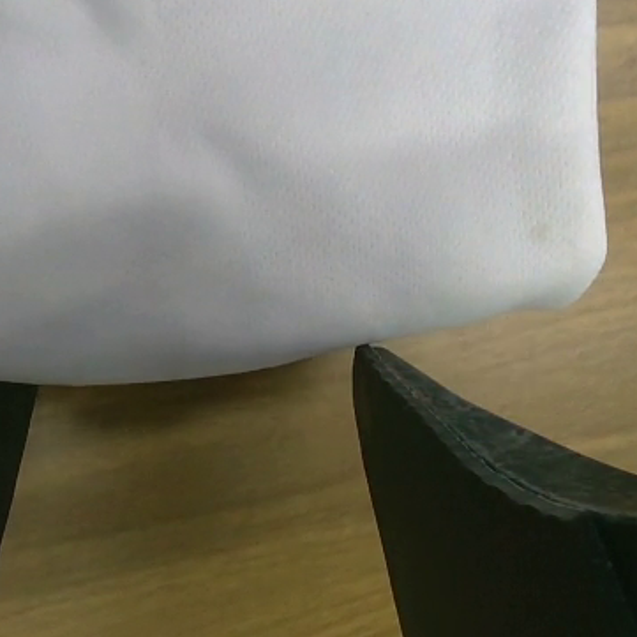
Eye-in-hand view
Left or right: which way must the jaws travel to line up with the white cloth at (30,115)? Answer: left
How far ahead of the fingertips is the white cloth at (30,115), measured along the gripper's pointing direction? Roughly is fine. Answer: 19mm
